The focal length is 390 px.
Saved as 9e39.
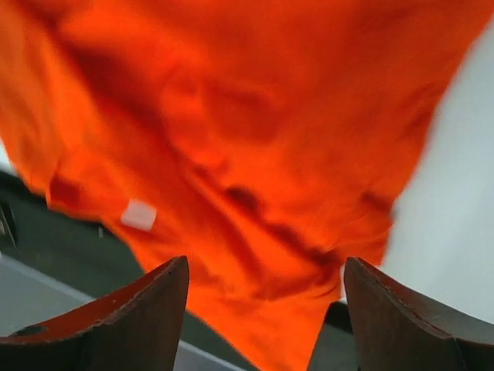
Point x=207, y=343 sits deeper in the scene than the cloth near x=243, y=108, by 7.5 inches.
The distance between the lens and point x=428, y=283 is 10.6 inches.
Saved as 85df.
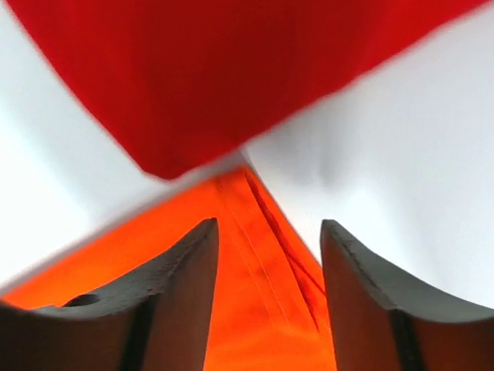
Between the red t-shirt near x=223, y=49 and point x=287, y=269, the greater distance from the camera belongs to point x=287, y=269.
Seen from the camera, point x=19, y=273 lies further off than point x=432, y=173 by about 2.8 inches.
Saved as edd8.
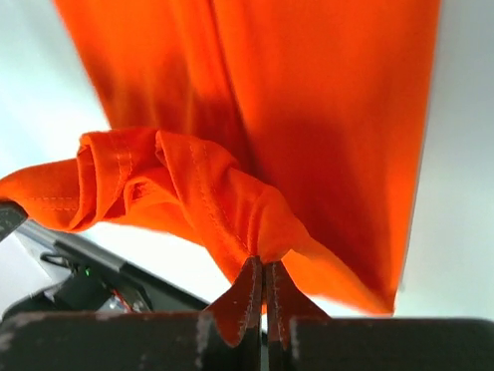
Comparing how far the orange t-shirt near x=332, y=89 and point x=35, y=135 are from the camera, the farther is point x=35, y=135.
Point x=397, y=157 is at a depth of 7.1 inches.
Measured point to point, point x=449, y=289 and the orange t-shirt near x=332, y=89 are 5.6 inches apart.
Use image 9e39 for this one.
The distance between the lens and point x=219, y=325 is 14.5 inches.
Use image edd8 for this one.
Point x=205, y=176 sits 7.3 inches from the camera.
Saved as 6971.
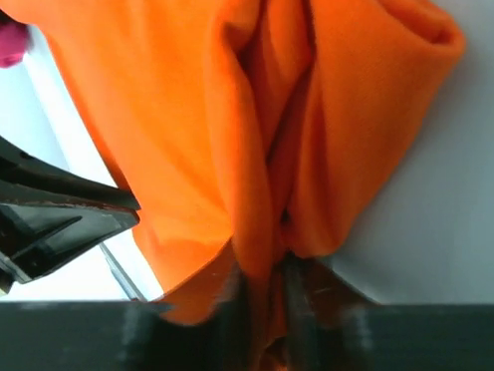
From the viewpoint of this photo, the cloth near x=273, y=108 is 4.3 inches away.
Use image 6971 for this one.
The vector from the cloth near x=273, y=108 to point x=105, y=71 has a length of 4.9 inches.
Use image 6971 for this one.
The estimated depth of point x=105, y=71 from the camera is 7.8 inches.
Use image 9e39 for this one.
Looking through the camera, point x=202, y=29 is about 8.8 inches away.
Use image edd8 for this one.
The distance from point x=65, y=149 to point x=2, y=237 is 7.1 inches.
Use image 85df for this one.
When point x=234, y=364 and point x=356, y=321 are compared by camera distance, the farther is point x=234, y=364.
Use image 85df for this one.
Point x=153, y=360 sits 2.8 inches from the camera.
